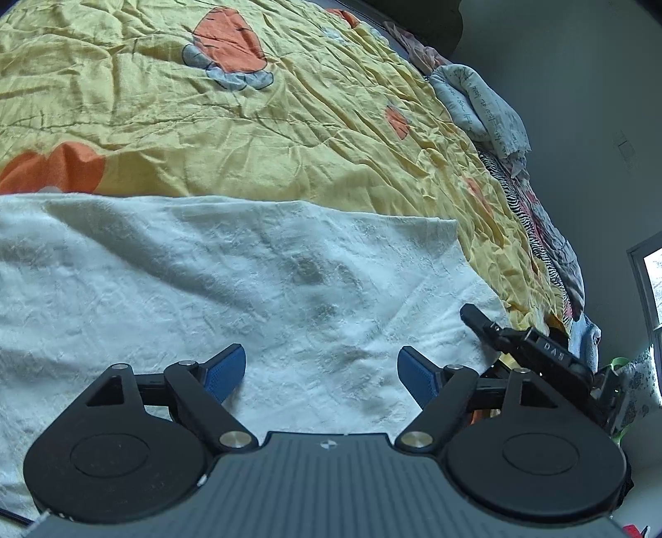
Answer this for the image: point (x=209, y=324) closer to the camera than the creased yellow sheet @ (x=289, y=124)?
Yep.
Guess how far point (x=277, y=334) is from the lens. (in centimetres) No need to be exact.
The depth is 17 centimetres.
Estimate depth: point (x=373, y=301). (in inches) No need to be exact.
Close to 8 inches.
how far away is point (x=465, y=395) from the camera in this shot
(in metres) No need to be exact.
The depth is 0.08 metres.
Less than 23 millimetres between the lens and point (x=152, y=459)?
Nope.
